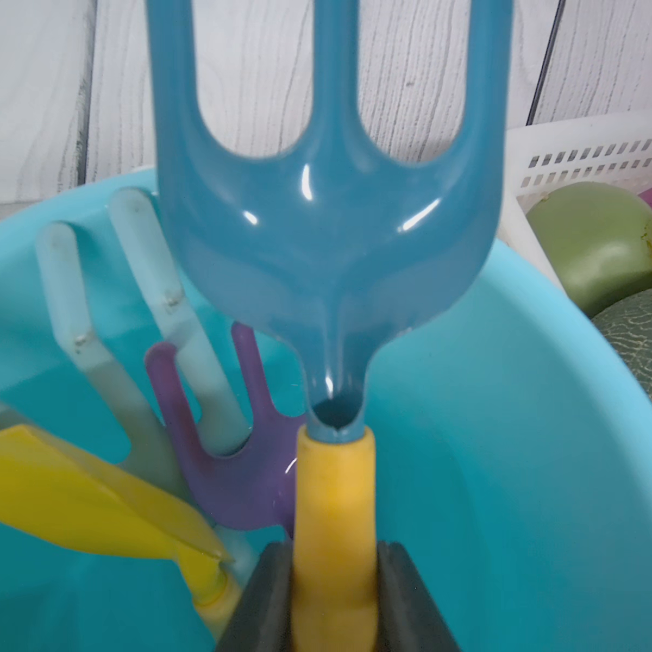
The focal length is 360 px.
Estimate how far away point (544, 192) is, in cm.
28.1
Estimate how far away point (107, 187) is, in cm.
10.3
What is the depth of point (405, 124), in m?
0.341
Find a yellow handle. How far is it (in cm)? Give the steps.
Position in the image: (334, 535)
Opposite edges: (294, 539), (376, 539)
Size in pixels = 376 − 294 = 82 px
Physical size ≈ 1.8 cm
Depth = focal length × physical size / size in pixels = 360 × 1.8 / 82 = 7.9 cm
